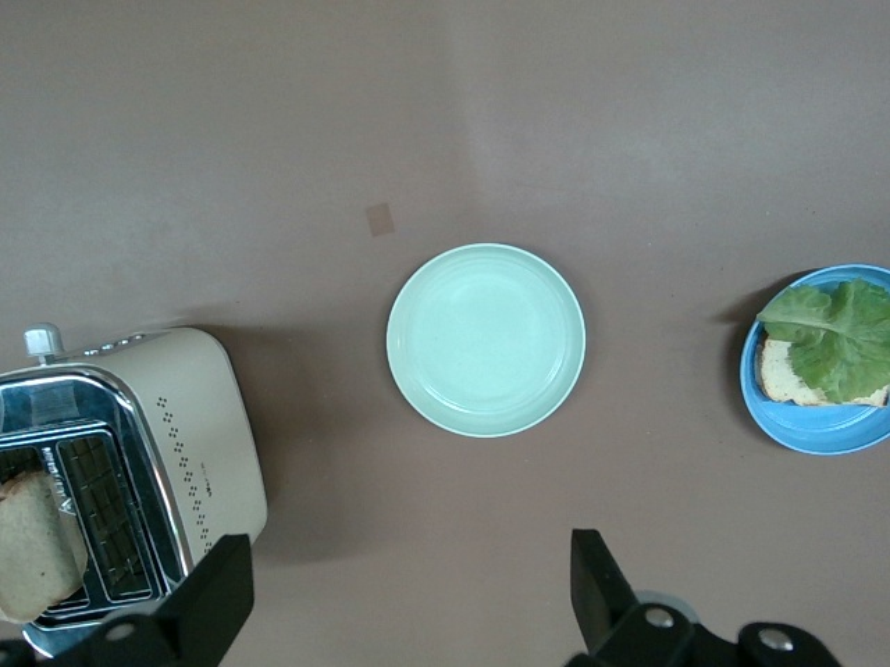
**Question:** Left or right of the claw is the mint plate at (x=486, y=341)?
**Answer:** Right

**Question:** how should the end effector move to reach the bread slice at (x=35, y=544), relative to itself
**Answer:** 30.5 cm to the left / 11.5 cm down / 23.3 cm forward

**Question:** Teleop check — nudging the hand 90 cm forward, would it still be short of the mint plate at (x=486, y=341)? Return a boolean.
**Answer:** False

**Question:** In the tool frame, where vertically is the mint plate at (x=486, y=341) compared with the gripper's line of pointing?
**Answer:** 2.6 cm up

